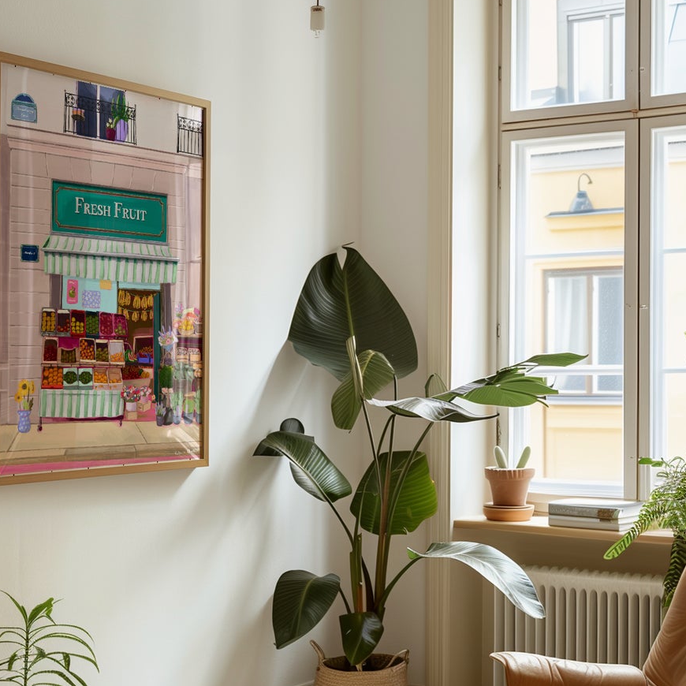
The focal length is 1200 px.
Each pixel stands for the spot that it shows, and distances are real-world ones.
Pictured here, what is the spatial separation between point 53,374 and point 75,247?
37cm

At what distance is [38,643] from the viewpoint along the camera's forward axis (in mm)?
3420

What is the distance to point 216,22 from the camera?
161 inches

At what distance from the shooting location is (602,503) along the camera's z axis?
173 inches

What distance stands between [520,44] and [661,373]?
144 cm

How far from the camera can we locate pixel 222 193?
410 centimetres

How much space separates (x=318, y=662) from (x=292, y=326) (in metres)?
1.26

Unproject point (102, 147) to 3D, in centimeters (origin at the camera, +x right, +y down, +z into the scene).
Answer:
(-71, -58, 356)

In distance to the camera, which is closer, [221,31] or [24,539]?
[24,539]

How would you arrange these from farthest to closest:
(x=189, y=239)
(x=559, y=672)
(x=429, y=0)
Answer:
1. (x=429, y=0)
2. (x=189, y=239)
3. (x=559, y=672)

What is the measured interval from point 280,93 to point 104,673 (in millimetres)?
2125

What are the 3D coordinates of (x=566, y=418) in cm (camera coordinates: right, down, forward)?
(87, 29, 467)

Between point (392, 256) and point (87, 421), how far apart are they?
1.62 metres

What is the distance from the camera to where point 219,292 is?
407 cm

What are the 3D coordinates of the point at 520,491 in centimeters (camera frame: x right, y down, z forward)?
(67, 56, 448)

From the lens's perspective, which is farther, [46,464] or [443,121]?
[443,121]

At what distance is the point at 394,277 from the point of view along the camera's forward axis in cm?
468

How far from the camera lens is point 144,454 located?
3696 mm

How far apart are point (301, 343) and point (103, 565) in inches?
44.0

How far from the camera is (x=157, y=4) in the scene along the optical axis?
12.6ft

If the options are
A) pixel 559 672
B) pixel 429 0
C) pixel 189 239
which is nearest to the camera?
pixel 559 672

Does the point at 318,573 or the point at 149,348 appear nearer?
the point at 149,348

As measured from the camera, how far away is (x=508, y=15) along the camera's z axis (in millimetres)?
4824
